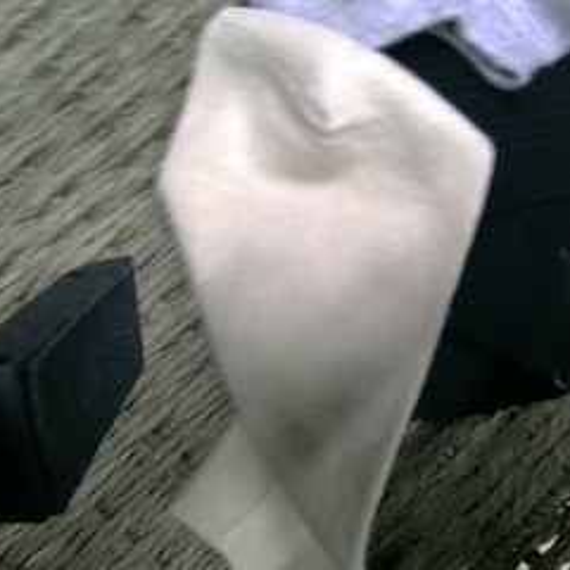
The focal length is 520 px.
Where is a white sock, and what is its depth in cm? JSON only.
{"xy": [328, 165], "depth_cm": 12.1}
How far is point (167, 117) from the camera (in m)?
0.136
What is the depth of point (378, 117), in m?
0.115
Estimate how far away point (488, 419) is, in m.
0.153
